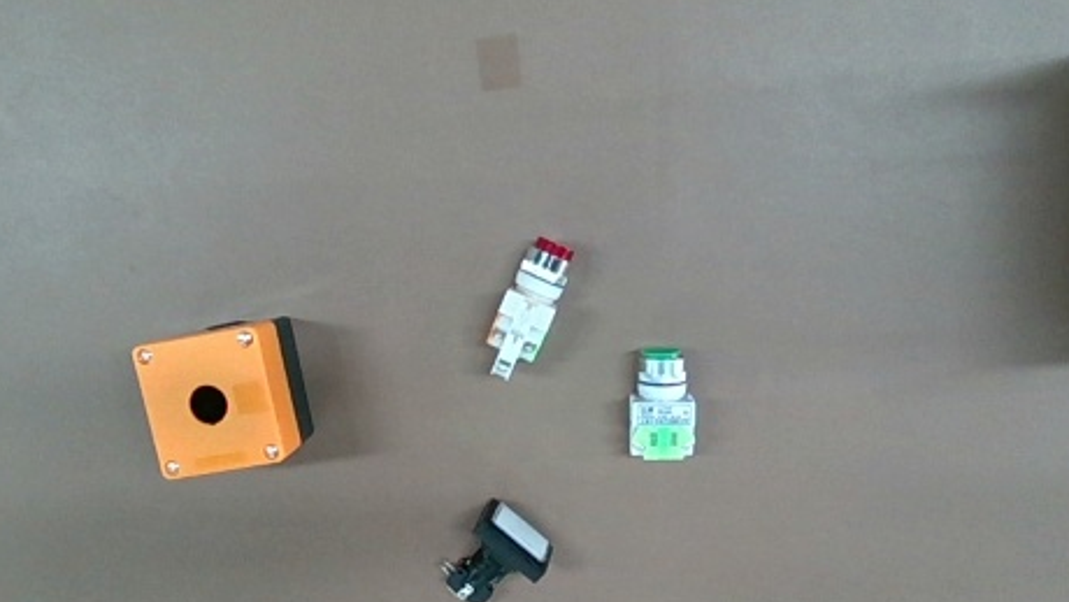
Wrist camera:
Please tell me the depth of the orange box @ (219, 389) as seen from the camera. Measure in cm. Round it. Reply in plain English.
Maybe 49 centimeters.
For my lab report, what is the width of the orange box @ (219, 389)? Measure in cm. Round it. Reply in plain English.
Best guess: 9 centimeters.
